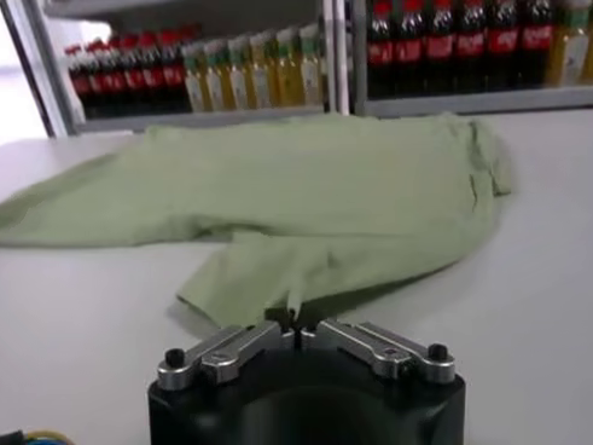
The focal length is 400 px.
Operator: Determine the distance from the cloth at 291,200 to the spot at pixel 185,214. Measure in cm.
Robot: 10.5 centimeters
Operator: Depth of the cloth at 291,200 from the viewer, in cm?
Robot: 40.2 centimeters
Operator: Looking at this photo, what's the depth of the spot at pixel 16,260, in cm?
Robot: 35.3 centimeters
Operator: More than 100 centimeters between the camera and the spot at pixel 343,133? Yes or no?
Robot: no
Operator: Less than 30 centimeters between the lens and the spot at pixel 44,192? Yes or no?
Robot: no
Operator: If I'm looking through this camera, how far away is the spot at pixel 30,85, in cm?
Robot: 123.5 centimeters
